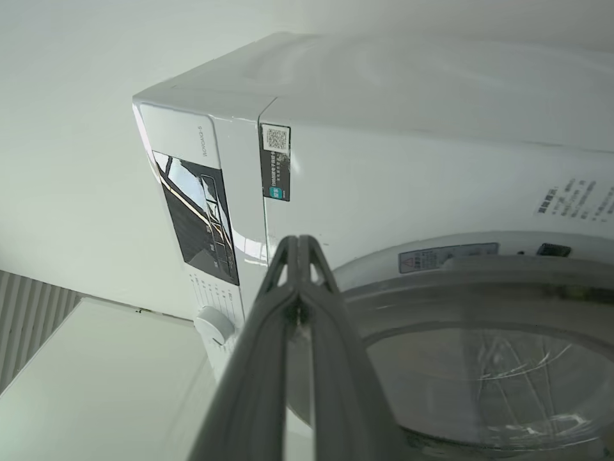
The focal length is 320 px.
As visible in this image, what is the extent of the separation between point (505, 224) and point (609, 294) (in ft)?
0.249

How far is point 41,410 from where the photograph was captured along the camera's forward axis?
1664mm

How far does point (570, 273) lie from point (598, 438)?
329 millimetres

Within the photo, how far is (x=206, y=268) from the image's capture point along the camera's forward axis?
37.4cm

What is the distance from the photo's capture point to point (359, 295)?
0.271m

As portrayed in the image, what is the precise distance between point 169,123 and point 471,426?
579mm

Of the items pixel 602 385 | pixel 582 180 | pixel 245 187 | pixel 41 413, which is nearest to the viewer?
pixel 582 180

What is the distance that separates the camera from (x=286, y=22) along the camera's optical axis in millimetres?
709

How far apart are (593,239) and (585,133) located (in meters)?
0.078

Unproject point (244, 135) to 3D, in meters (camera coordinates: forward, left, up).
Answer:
(0.252, 0.052, 0.077)

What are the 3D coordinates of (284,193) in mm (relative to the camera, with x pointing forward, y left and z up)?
(276, 20, 32)

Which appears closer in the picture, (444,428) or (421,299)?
(421,299)

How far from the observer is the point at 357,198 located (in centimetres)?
26.0

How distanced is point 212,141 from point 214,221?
0.089 meters

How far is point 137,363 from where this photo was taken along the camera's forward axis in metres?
1.765

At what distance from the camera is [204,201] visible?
1.016ft

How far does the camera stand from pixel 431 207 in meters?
0.251

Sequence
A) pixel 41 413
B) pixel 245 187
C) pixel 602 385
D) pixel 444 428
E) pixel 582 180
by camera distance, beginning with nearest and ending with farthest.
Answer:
1. pixel 582 180
2. pixel 245 187
3. pixel 602 385
4. pixel 444 428
5. pixel 41 413

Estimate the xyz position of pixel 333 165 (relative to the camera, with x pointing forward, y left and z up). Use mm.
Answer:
(248, -20, 51)

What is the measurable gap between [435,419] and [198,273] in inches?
16.58

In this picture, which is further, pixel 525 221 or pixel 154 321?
pixel 154 321

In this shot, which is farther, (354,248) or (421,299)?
(354,248)

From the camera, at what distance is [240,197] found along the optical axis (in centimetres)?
29.1
